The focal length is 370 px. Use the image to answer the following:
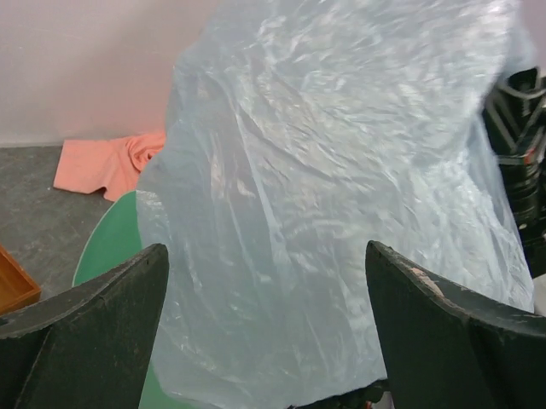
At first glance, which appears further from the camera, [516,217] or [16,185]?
[16,185]

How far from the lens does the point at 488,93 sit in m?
0.321

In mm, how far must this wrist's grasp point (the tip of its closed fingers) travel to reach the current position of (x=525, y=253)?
397

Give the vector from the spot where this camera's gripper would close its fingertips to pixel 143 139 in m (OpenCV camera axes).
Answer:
(-0.323, -0.183, 0.775)

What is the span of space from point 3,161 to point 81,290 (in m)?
0.755

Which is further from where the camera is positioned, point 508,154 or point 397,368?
point 508,154

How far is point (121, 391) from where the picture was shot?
0.101 metres

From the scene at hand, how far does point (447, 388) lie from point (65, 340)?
0.269ft

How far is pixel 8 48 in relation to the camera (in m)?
0.623

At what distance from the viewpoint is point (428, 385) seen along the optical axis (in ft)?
0.299

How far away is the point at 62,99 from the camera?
2.470ft

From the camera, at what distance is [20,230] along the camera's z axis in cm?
60.8

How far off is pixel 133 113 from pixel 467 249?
2.789 ft

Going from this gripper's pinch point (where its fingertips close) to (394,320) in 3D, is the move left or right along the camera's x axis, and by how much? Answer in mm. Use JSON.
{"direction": "right", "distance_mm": 41}

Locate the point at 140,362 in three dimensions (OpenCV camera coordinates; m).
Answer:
(-0.042, 0.050, 0.115)

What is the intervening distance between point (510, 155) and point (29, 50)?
755mm

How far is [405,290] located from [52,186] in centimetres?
76.2

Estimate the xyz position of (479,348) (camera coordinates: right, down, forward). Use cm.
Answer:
(3.9, 2.7, 6.9)

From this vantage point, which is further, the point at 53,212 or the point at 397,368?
the point at 53,212

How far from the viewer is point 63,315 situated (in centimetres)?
7.9

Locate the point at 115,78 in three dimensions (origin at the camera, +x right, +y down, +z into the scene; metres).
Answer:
(-0.345, -0.276, 0.802)

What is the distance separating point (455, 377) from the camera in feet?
0.254

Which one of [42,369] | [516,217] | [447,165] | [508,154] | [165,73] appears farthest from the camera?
[165,73]

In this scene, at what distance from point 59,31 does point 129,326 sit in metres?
0.736

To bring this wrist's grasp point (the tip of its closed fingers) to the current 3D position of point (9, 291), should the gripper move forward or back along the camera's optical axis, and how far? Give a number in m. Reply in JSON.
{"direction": "forward", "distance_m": 0.377}

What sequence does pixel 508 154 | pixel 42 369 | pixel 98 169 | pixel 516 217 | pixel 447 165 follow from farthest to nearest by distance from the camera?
pixel 98 169, pixel 516 217, pixel 508 154, pixel 447 165, pixel 42 369

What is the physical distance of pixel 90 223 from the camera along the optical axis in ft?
2.265
